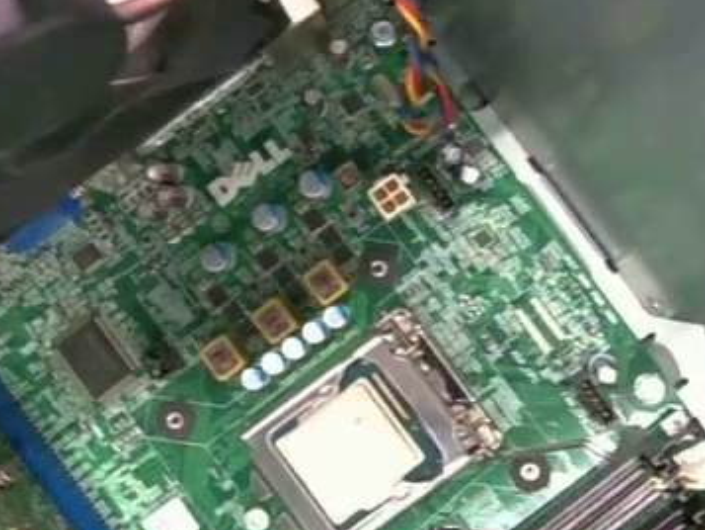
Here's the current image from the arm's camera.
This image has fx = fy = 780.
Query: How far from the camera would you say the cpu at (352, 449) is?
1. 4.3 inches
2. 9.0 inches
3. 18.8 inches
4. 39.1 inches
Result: 2.
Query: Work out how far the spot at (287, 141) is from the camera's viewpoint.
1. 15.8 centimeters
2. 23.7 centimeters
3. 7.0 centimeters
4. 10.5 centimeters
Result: 2.
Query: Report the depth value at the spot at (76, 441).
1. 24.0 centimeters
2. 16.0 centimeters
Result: 1.
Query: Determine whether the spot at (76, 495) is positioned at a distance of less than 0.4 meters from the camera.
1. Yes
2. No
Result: 1.
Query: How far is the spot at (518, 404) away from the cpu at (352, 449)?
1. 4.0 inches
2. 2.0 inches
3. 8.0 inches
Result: 2.
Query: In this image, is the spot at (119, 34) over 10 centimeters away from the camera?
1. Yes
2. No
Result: 1.
